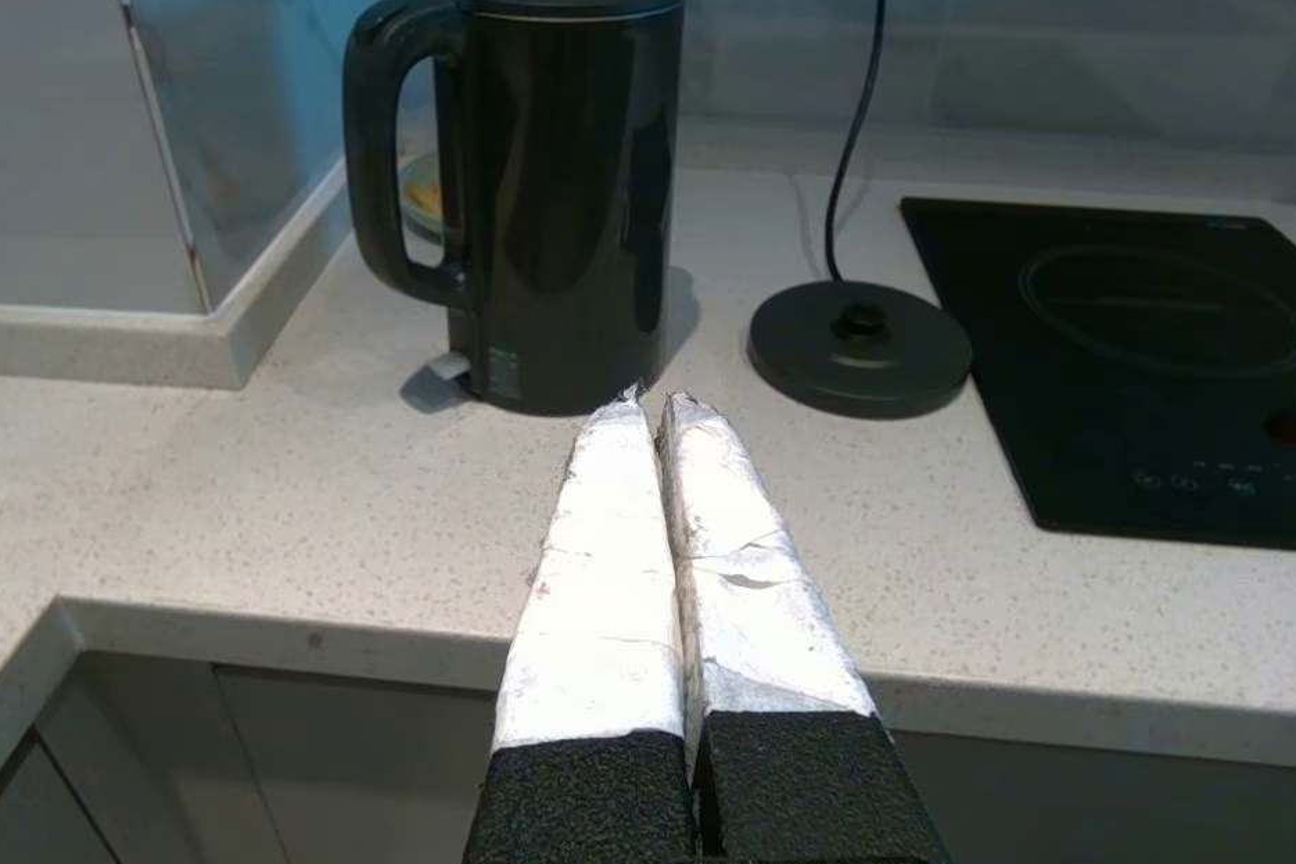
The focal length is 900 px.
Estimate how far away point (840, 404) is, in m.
0.538
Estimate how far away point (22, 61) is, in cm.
45.6
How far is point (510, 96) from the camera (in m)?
0.434
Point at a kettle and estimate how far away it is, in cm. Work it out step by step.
Location: (560, 186)
Endpoints: (347, 170), (671, 192)
Size in pixels = √((671 - 347)² + (192 - 170)²) = 325 px
True size ≈ 17.3 cm
Depth = focal length · true size / size in pixels = 900 · 17.3 / 325 = 47.9 cm
